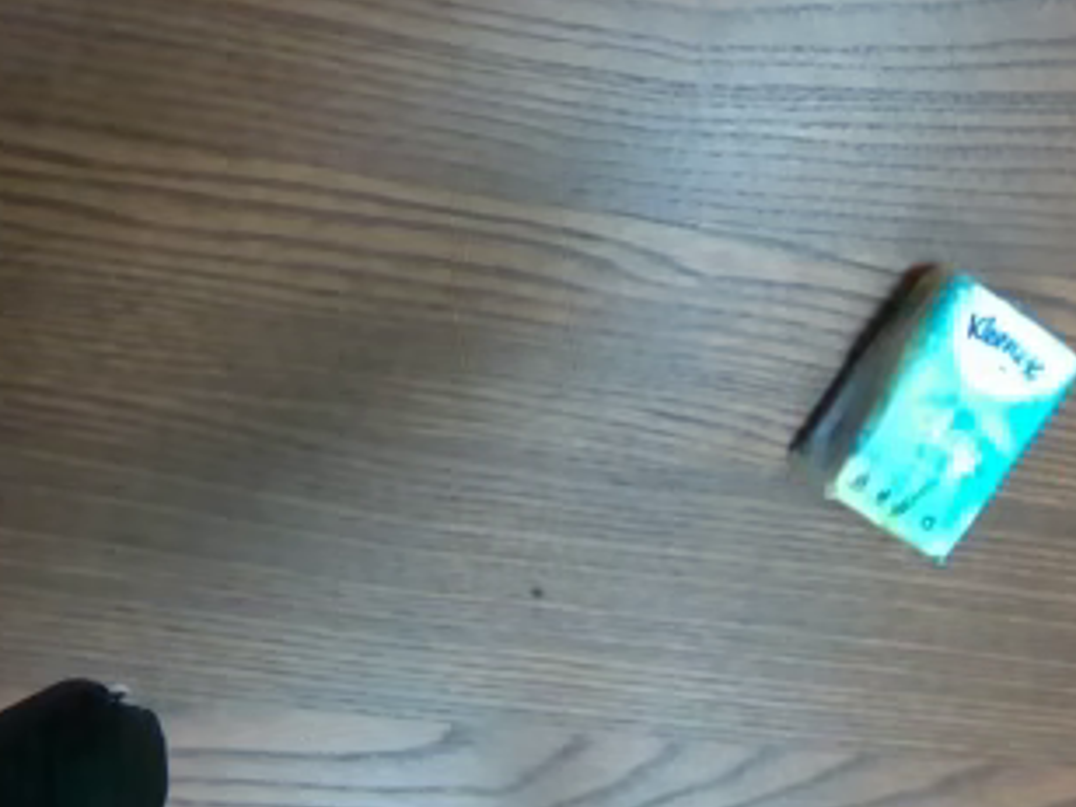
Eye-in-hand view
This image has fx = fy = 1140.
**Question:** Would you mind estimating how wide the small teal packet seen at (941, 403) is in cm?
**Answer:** 5.5cm

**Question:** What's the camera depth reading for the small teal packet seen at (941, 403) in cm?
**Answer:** 32.4cm

